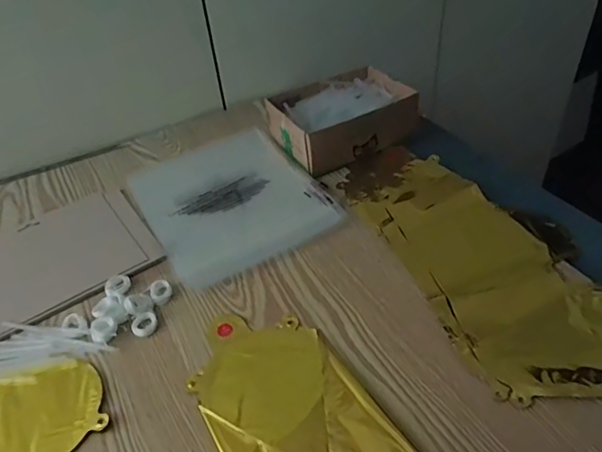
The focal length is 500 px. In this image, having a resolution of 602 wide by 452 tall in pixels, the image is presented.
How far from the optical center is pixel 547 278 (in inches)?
20.71

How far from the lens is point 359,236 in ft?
1.97

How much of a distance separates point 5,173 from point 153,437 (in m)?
0.49

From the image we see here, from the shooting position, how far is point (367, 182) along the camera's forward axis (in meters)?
0.69

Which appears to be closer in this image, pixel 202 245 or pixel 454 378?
pixel 454 378

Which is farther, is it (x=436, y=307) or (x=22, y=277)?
(x=22, y=277)

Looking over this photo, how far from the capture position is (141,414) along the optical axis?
17.77 inches

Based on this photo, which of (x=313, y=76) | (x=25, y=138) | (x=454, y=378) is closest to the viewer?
(x=454, y=378)

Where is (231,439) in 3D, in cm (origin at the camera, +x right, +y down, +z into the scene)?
(-5.8, 17.8, 42.2)

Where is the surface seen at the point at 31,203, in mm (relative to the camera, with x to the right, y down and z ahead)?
(-371, -31, 695)

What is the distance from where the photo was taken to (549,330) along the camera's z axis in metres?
0.48

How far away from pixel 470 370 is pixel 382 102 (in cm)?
40.8

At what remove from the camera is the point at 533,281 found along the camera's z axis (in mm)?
523

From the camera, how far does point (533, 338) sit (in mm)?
471

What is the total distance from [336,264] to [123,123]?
432mm

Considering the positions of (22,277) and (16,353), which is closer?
(16,353)

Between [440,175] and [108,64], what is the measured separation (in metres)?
0.50

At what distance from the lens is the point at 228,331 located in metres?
0.51

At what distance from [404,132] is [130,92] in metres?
0.42

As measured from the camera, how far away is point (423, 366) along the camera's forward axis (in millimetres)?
467

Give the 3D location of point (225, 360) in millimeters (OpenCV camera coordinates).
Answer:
(-73, 129, 486)

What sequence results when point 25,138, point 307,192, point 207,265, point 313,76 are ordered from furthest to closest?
1. point 313,76
2. point 25,138
3. point 307,192
4. point 207,265

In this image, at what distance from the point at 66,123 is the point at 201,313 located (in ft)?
1.31
